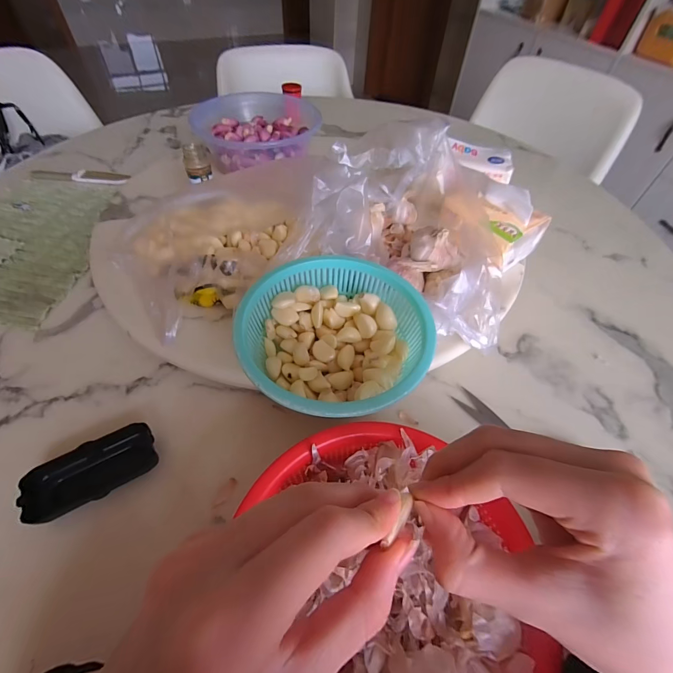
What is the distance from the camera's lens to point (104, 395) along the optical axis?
394mm

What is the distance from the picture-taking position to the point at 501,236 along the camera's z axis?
0.447 meters

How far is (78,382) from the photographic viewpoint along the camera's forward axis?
0.401 meters

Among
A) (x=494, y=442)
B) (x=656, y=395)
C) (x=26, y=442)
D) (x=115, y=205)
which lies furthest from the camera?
(x=115, y=205)

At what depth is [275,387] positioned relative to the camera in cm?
27.6

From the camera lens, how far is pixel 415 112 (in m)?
0.987

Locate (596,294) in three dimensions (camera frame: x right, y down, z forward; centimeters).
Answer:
(40.6, -6.6, 52.9)

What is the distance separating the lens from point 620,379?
17.11 inches

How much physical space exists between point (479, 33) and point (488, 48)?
0.317 feet

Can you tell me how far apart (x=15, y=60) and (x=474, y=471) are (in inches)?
51.87

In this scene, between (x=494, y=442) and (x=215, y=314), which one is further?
(x=215, y=314)

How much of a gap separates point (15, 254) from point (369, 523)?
2.220 feet

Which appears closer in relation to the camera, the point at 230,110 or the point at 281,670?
the point at 281,670

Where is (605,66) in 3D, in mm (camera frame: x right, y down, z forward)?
(1002, -1006, 1260)

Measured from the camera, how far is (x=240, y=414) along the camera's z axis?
0.389 metres

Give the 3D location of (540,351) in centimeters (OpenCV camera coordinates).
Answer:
(27.6, 2.0, 45.9)

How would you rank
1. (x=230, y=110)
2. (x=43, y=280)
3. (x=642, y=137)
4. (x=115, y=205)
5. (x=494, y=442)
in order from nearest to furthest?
(x=494, y=442) → (x=43, y=280) → (x=115, y=205) → (x=230, y=110) → (x=642, y=137)

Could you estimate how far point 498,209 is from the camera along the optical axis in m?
0.473

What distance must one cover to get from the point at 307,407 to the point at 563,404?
33.3 centimetres

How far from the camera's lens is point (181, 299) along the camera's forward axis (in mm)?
422

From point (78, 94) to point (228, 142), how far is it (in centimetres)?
75.3

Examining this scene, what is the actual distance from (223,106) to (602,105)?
37.68 inches

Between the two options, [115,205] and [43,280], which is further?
[115,205]
